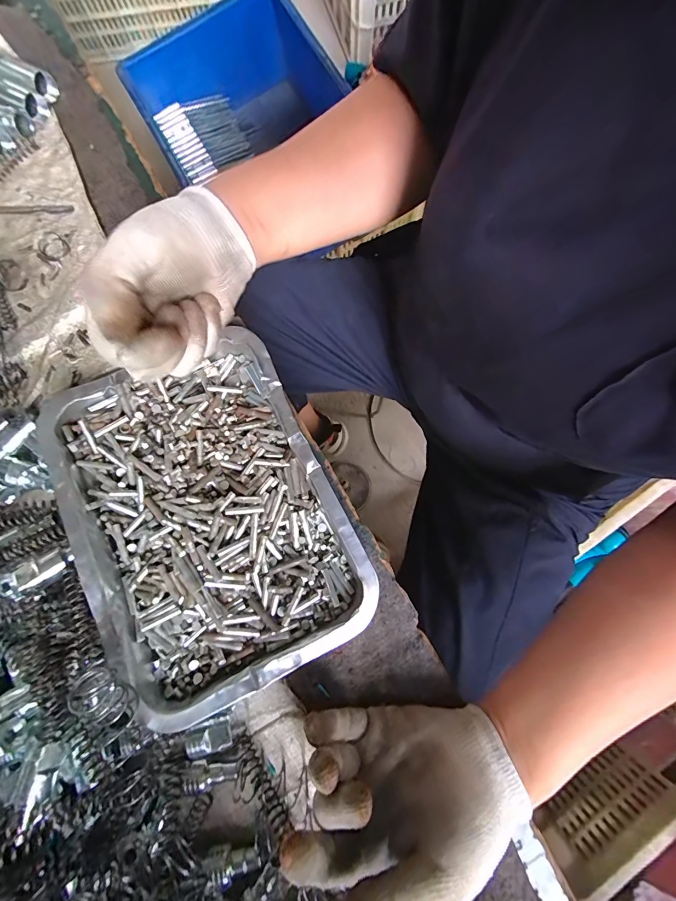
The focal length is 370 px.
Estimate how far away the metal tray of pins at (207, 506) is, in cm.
27.5
